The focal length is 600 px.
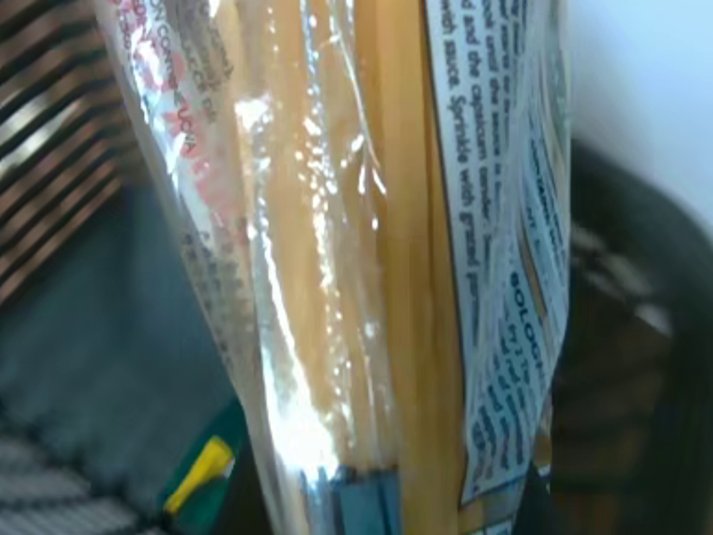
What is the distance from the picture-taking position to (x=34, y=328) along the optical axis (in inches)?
18.10

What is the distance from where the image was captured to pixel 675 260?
0.975 ft

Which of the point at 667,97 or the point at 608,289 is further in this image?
the point at 667,97

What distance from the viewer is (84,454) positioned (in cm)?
44.0

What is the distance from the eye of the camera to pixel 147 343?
0.478 meters

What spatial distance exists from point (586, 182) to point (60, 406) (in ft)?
1.279

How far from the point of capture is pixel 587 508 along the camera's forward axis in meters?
0.284

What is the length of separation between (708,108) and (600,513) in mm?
289

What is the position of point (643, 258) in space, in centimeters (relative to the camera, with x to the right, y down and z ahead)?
(15.5, -0.5, 31.0)

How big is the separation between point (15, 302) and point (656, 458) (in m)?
0.428

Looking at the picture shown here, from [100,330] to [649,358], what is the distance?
1.269 ft

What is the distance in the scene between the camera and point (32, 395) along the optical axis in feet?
1.475

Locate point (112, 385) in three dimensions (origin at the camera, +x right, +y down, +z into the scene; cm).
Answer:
(-17.9, 8.8, 46.2)

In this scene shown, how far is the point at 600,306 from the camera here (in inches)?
13.88

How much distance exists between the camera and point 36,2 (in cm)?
34.1

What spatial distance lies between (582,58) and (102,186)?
1.213 feet

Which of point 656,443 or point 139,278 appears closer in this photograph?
point 656,443

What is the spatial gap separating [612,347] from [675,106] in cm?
19.2

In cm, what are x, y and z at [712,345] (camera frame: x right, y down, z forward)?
(17.0, 3.7, 27.1)

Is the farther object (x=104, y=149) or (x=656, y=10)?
(x=104, y=149)

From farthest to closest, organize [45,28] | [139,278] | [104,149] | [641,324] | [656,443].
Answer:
[139,278]
[104,149]
[45,28]
[641,324]
[656,443]

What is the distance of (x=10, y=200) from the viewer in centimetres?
39.9

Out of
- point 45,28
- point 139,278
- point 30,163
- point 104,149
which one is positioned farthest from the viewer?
point 139,278
